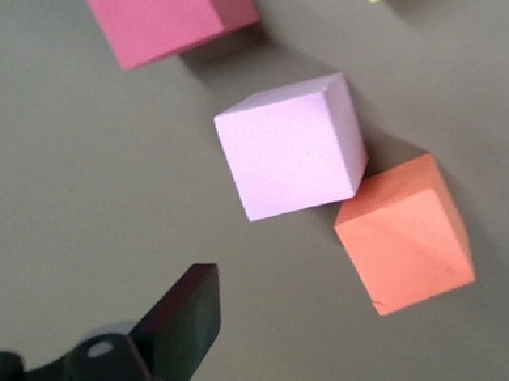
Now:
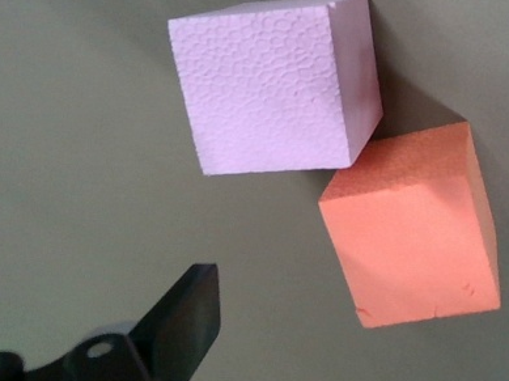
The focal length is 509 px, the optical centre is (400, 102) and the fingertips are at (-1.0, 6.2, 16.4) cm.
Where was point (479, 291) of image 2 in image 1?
[458, 271]
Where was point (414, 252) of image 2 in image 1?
[407, 251]
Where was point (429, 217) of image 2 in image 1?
[414, 224]
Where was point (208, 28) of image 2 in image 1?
[243, 118]
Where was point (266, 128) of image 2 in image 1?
[291, 180]
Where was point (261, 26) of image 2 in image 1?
[279, 111]
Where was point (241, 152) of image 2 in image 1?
[275, 200]
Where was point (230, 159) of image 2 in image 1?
[268, 206]
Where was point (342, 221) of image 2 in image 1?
[352, 237]
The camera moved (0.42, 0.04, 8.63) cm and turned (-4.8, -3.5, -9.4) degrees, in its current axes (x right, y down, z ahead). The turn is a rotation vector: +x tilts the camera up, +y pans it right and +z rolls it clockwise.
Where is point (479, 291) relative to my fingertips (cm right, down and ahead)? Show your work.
Match in image 1: (458, 271)
Lens distortion: small
Corrected for the turn = (458, 271) rotated by (4.8, 3.5, 9.4) degrees = (463, 236)
Shift in y = 236 - 291 = -55 px
Pixels from centre = 236 - 102 = 134 px
Depth = (focal length * move down - pixels from centre * move ahead) / shift = (509 * 0.04 - 134 * 8.63) / (-55) = (20.36 - 1156.42) / (-55) = -1136.06 / (-55) = 20.7 cm
Right of the camera = (x - centre x) * depth / focal length = (479 - 400) * 20.7 / 509 = 3.2 cm
Down from the camera = (y - centre y) * depth / focal length = (291 - 102) * 20.7 / 509 = 7.7 cm
Offset = (right, down, depth) - fingertips = (3.2, 7.7, 20.7) - (-1.0, 6.2, 16.4) = (4.2, 1.5, 4.3) cm
Between the fingers? no
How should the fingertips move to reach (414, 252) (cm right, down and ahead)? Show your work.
Match in image 1: (407, 251)
Lens distortion: small
Corrected for the turn = (407, 251) rotated by (4.8, 3.5, 9.4) degrees = (417, 208)
Shift in y = 208 - 252 = -44 px
Pixels from centre = 208 - 102 = 106 px
Depth = (focal length * move down - pixels from centre * move ahead) / shift = (509 * 0.04 - 106 * 8.63) / (-44) = (20.36 - 914.78) / (-44) = -894.42 / (-44) = 20.3 cm
Right of the camera = (x - centre x) * depth / focal length = (414 - 400) * 20.3 / 509 = 0.6 cm
Down from the camera = (y - centre y) * depth / focal length = (252 - 102) * 20.3 / 509 = 6.0 cm
Offset = (right, down, depth) - fingertips = (0.6, 6.0, 20.3) - (-1.0, 6.2, 16.4) = (1.6, -0.2, 3.9) cm
Between the fingers? no
